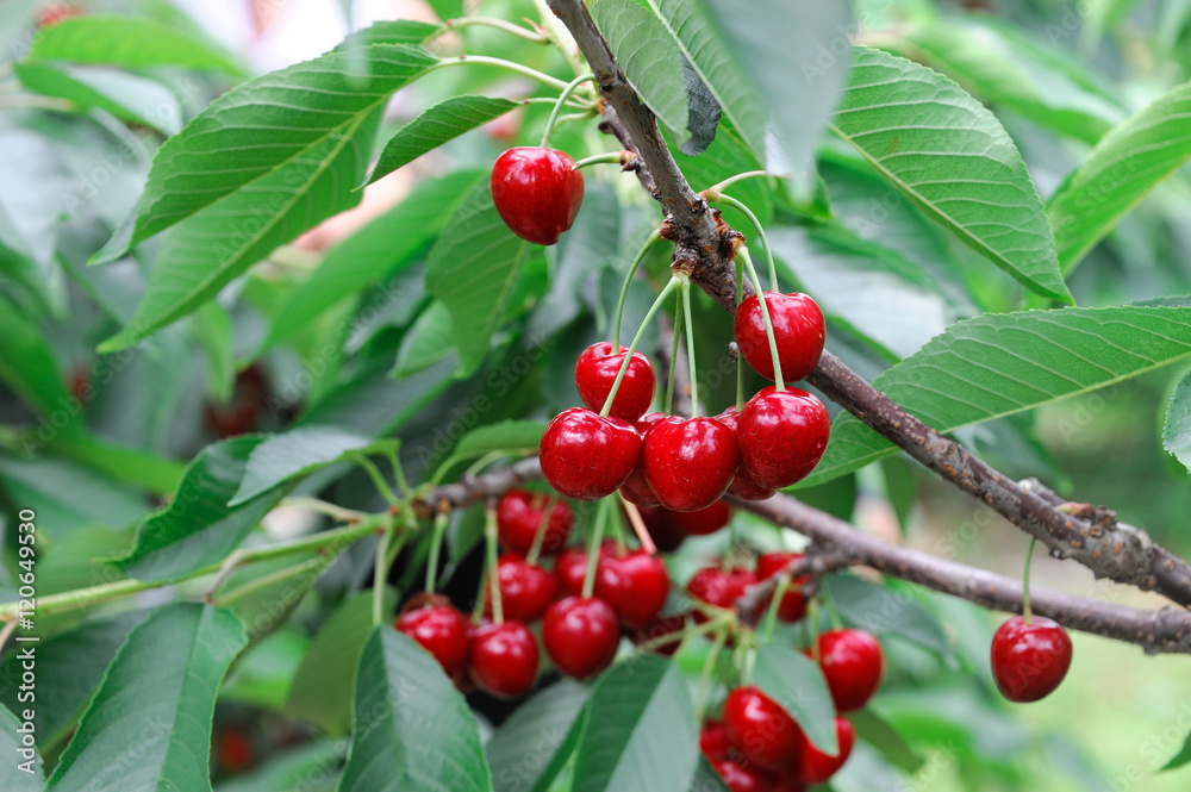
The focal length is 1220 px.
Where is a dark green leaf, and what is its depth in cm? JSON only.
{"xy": [437, 129], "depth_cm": 31.4}
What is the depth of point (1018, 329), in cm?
30.4
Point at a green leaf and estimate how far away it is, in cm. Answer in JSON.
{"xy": [949, 164], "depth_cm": 30.9}
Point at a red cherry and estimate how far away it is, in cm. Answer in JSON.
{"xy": [783, 436], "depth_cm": 26.7}
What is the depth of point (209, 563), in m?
0.388
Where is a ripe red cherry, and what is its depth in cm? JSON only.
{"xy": [587, 454], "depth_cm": 27.8}
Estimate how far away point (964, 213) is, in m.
0.314
